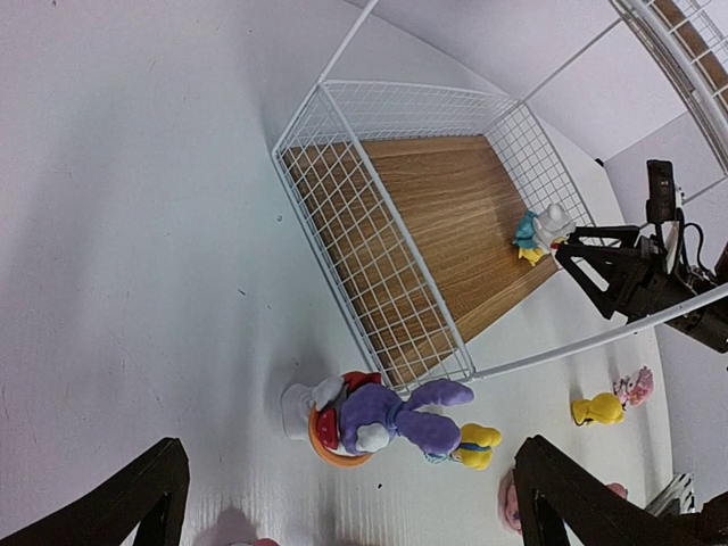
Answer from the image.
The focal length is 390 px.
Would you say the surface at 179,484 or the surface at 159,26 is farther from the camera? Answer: the surface at 159,26
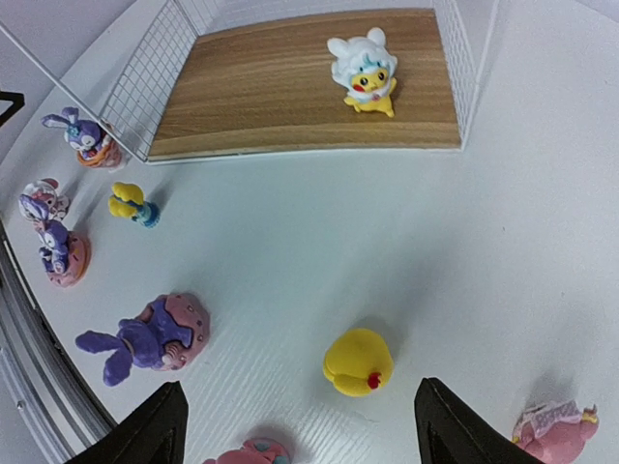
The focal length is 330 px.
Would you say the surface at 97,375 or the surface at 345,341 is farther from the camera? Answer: the surface at 97,375
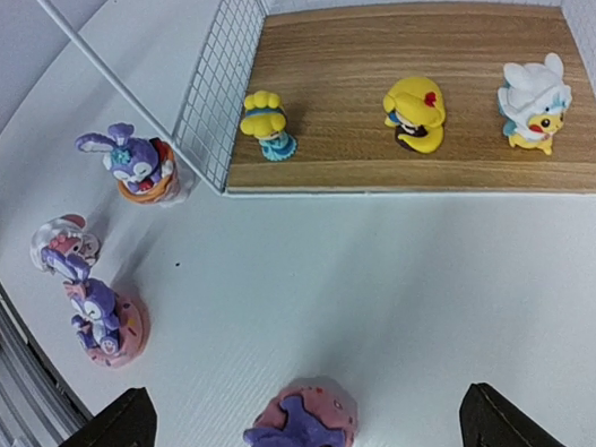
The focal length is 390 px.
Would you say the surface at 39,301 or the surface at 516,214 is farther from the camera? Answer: the surface at 39,301
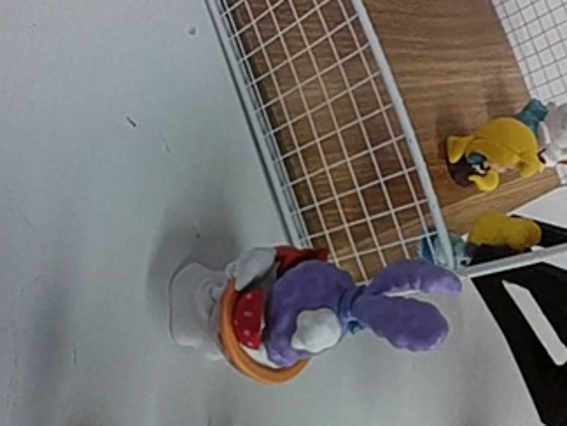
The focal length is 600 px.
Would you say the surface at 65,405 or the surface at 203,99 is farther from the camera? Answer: the surface at 203,99
